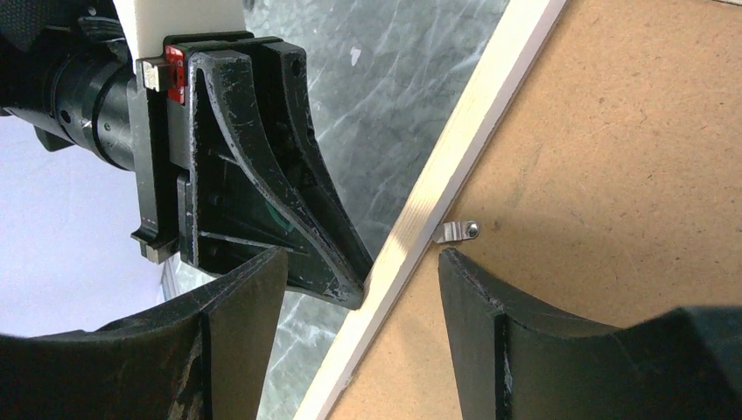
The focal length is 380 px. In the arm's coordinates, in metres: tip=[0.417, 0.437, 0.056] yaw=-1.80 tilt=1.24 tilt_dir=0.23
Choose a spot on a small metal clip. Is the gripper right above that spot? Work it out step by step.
Small metal clip: pixel (458, 231)
Spot straight below the gripper: (405, 256)
Gap right in the picture: about 0.023 m
Gap up in the picture: about 0.010 m
Picture right, in the arm's axes = (cos(yaw), sin(yaw)) = (cos(-1.80), sin(-1.80)) = (-0.227, -0.974)
Picture up, in the arm's axes = (-sin(yaw), cos(yaw)) = (0.974, -0.227)
Move = gap right * picture right + gap up * picture up = 0.023 * (-0.227, -0.974) + 0.010 * (0.974, -0.227) = (0.005, -0.025) m
New position = tip + move = (0.417, 0.437) + (0.005, -0.025) = (0.422, 0.412) m
Length of the move = sqrt(0.005^2 + (-0.025)^2) = 0.025 m
Lined up (within 0.02 m)? 0.025 >= 0.02, so no
